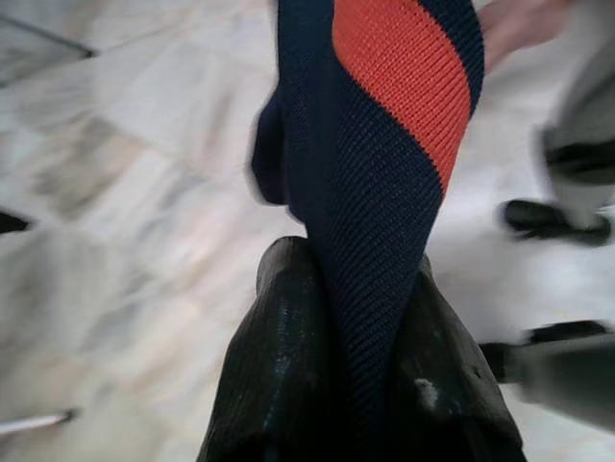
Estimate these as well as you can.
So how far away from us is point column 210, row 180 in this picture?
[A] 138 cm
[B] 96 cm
[B] 96 cm
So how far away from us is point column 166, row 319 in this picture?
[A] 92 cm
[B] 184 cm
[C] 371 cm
[A] 92 cm
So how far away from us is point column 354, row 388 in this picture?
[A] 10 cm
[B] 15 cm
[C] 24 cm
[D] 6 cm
[D] 6 cm
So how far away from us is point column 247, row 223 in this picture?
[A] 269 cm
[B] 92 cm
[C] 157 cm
[B] 92 cm
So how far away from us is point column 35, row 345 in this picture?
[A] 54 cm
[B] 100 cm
[B] 100 cm
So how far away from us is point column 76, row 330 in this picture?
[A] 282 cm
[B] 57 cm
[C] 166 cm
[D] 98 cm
[D] 98 cm
